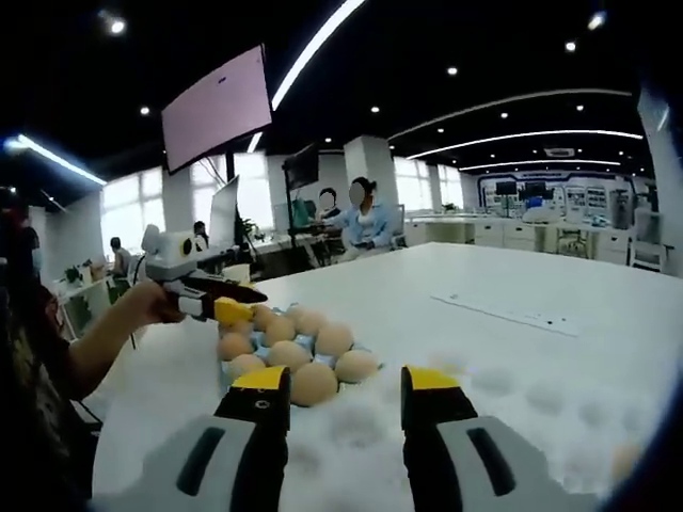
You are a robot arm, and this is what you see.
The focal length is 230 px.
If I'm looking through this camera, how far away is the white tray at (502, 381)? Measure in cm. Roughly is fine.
Depth: 14cm.
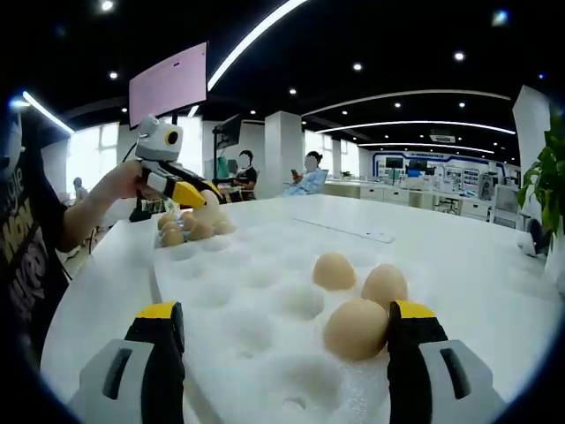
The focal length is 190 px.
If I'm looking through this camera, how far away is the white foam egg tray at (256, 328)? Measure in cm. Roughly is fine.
Depth: 11cm.
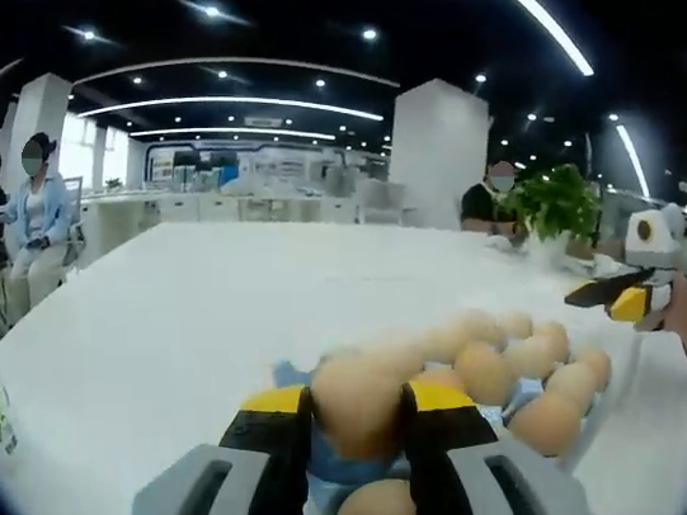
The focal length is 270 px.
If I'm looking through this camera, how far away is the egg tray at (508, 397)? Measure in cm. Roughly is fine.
Depth: 12cm.
